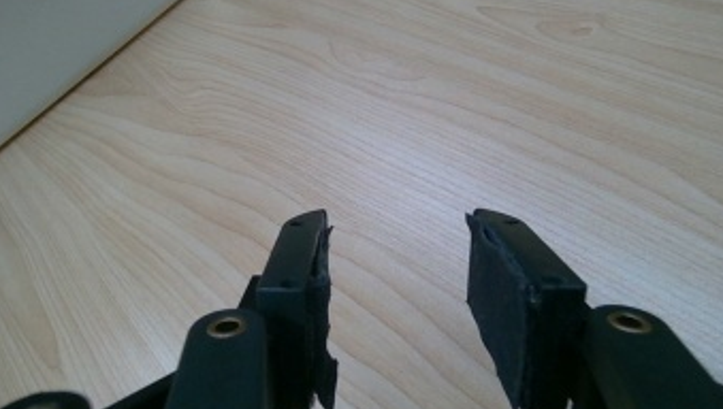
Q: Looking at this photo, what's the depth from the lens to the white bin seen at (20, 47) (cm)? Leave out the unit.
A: 31.6
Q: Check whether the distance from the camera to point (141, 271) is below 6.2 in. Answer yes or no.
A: no
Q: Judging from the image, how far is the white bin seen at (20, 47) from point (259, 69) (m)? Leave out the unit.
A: 0.168
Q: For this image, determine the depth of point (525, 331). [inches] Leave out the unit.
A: 2.9
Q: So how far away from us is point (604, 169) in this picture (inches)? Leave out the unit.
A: 7.8
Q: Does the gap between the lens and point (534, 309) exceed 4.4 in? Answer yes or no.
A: no
